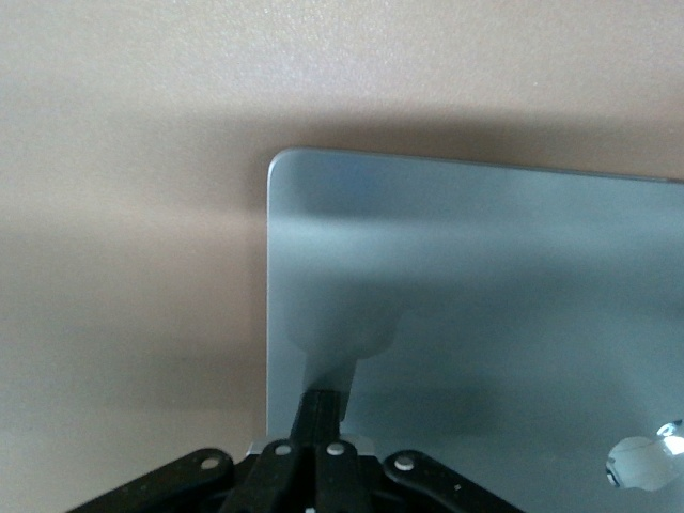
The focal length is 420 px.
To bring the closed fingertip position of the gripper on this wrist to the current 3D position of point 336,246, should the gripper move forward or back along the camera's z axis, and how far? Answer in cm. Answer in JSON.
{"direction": "back", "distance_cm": 2.5}

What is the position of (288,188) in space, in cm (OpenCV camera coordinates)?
(-1.8, -2.3, 13.2)

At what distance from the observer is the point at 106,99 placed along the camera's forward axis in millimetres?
128

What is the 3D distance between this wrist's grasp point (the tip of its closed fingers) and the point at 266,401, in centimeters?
2.2

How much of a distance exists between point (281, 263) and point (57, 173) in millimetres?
80

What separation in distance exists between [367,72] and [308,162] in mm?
32

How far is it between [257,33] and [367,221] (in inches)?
2.55

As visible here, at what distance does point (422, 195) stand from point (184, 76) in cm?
8.2

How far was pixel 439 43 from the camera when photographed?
12.1 centimetres

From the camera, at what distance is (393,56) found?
122mm

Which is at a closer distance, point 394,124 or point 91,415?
point 394,124

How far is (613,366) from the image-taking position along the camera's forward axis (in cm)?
15.4

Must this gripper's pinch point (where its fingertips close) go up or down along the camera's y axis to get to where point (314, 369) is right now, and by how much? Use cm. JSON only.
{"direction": "up", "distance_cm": 2.1}

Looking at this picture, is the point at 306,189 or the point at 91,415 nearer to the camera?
the point at 306,189

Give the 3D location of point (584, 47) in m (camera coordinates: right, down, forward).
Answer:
(0.070, -0.063, 0.120)

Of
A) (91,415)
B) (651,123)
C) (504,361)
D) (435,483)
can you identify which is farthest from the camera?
(91,415)

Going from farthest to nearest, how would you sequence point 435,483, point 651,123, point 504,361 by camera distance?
point 504,361 → point 651,123 → point 435,483

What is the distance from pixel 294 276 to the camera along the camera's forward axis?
0.14 m

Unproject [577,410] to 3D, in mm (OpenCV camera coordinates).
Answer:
(92, 59, 162)

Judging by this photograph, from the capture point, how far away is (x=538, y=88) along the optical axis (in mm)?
124

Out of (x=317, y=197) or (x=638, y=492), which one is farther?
(x=638, y=492)

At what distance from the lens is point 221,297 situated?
0.15 m

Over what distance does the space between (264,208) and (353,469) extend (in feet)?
0.28

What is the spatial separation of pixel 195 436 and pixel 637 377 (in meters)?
0.18

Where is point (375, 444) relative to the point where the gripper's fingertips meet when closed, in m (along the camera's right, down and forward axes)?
(0.023, 0.013, 0.005)

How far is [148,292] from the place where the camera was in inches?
6.00

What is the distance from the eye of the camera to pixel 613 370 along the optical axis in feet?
0.51
